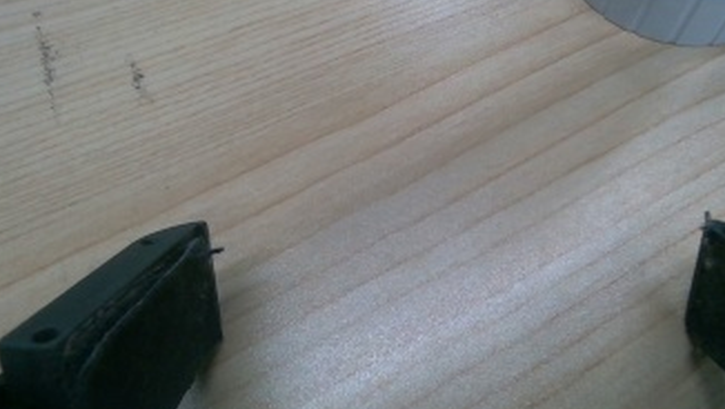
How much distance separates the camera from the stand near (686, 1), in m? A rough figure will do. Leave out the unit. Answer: 0.11
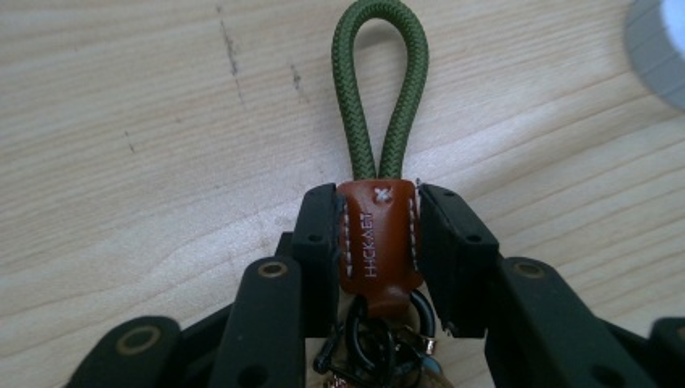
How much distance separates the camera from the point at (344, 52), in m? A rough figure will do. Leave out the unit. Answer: 0.10
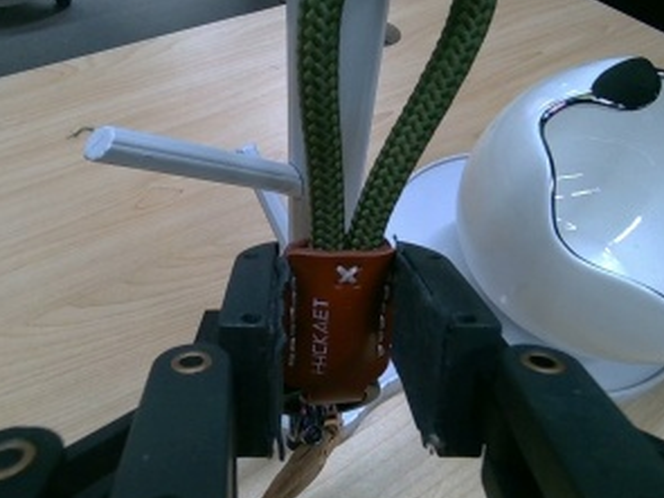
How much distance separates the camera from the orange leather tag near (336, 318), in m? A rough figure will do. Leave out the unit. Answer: 0.10
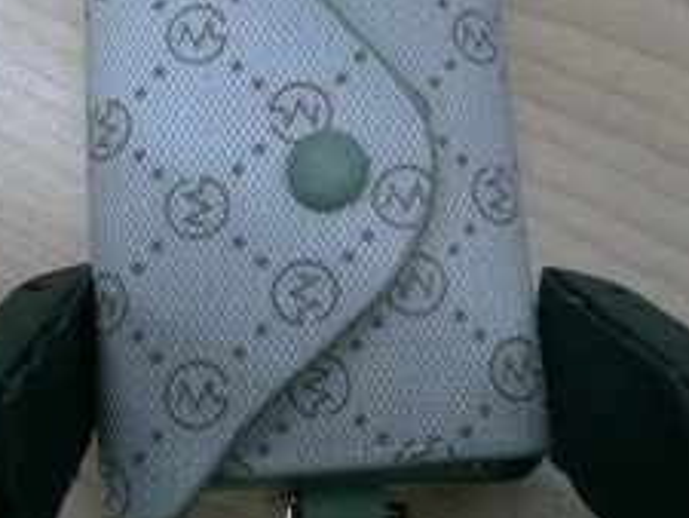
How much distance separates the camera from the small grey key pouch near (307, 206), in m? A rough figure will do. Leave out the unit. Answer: 0.08
